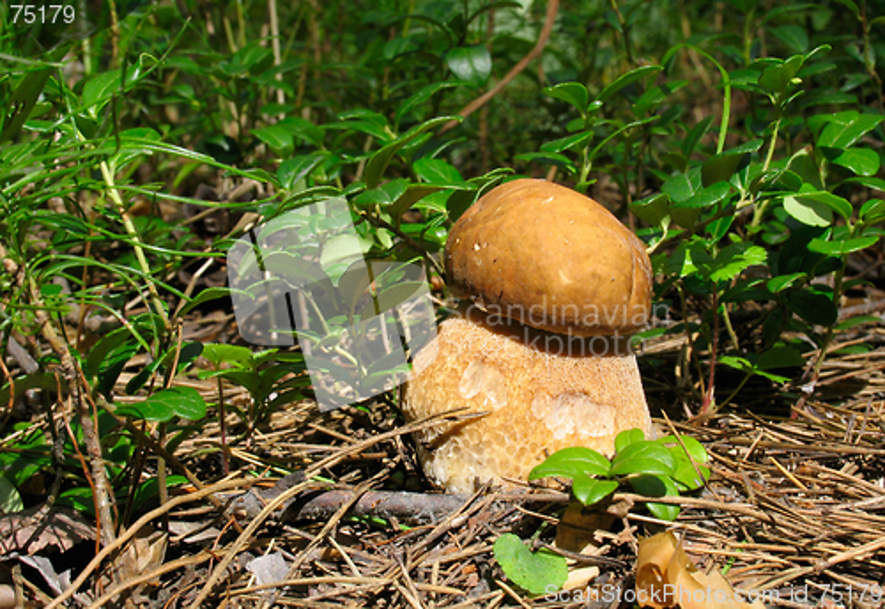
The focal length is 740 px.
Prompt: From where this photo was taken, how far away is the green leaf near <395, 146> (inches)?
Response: 9.7 inches

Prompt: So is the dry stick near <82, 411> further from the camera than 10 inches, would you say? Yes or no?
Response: no

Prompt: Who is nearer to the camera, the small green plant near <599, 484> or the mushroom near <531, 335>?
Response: the small green plant

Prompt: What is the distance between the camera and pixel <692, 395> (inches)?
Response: 12.8 inches

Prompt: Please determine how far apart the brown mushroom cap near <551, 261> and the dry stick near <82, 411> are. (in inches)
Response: 5.9 inches

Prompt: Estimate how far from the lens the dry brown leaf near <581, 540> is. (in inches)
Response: 9.4 inches

